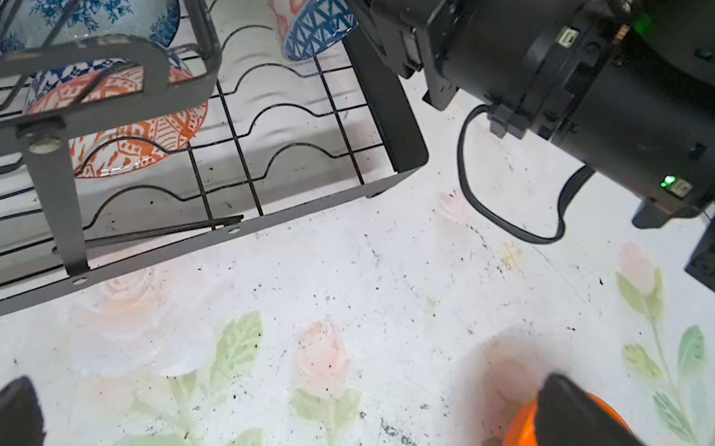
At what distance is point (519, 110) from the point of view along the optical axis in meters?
0.218

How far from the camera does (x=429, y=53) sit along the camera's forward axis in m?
0.211

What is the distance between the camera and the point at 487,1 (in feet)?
0.686

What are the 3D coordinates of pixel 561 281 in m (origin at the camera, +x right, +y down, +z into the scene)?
(0.180, 0.043, 0.504)

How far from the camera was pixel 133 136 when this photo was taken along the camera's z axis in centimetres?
34.5

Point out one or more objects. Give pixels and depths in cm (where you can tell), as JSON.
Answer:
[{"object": "blue-triangle bowl", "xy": [314, 19], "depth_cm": 28.0}, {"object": "blue-flowered bowl", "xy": [89, 1]}, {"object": "orange-and-white bowl", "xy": [127, 129]}]

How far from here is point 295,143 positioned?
399 millimetres

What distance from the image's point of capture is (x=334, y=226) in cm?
42.3

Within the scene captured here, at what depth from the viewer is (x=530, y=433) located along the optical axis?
40.5 centimetres

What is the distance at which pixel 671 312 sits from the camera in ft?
1.799

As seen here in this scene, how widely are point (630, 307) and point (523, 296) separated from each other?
0.118 meters

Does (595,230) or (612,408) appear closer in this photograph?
(612,408)

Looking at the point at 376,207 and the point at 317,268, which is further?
the point at 376,207

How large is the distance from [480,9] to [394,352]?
0.275m

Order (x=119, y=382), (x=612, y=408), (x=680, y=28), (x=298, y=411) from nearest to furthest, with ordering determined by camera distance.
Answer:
(x=680, y=28) < (x=119, y=382) < (x=298, y=411) < (x=612, y=408)

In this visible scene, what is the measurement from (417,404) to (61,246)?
28.7 cm

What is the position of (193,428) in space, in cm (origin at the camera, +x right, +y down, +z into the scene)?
(-11.1, 12.3, 35.0)

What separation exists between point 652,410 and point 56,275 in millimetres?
498
